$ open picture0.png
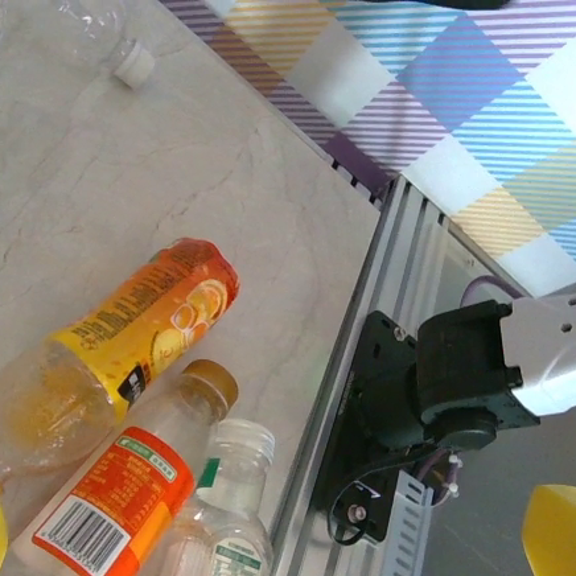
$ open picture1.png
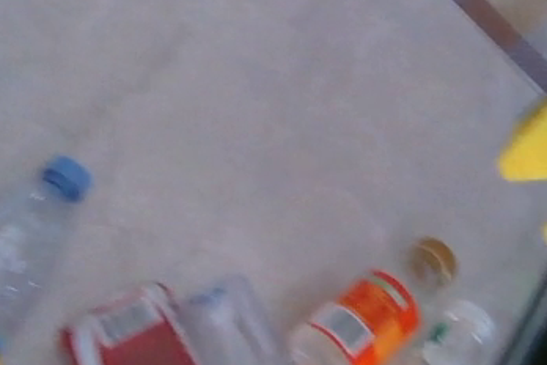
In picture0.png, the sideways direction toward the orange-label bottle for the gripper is left.
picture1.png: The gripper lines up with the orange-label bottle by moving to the right.
